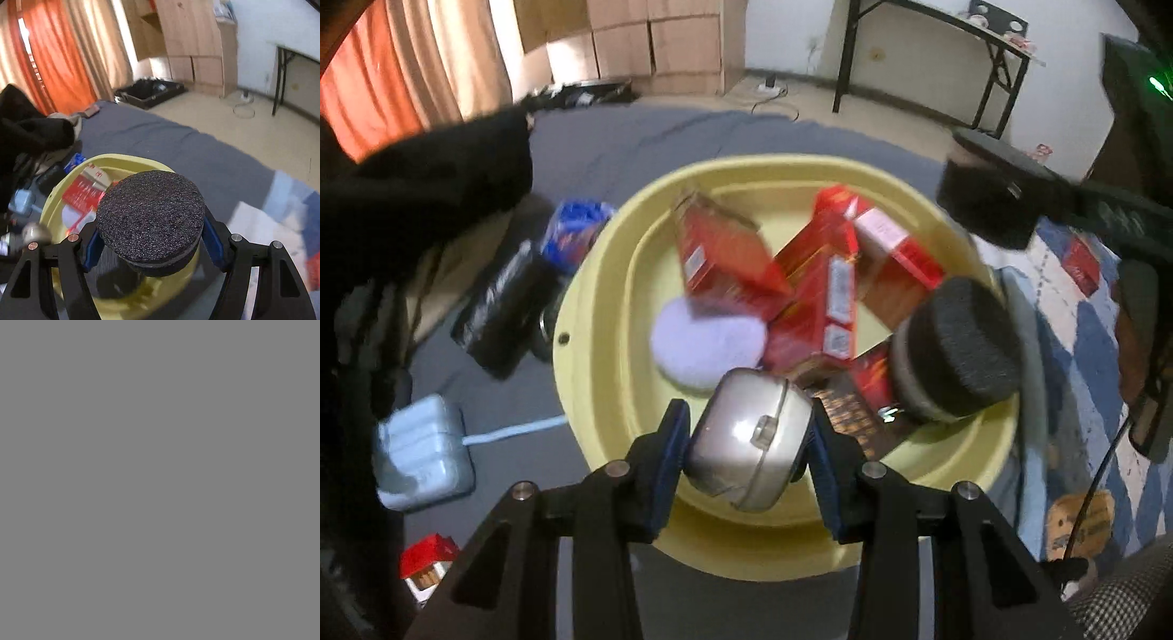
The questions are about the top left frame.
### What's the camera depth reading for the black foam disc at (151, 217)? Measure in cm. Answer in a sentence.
The black foam disc at (151, 217) appears at a camera distance of 8 cm.

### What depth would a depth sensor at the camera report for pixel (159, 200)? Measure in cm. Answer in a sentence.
Pixel (159, 200) lies at roughly 9 cm from the camera.

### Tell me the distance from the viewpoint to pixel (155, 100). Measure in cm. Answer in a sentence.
In this image, the depth of pixel (155, 100) is roughly 163 cm.

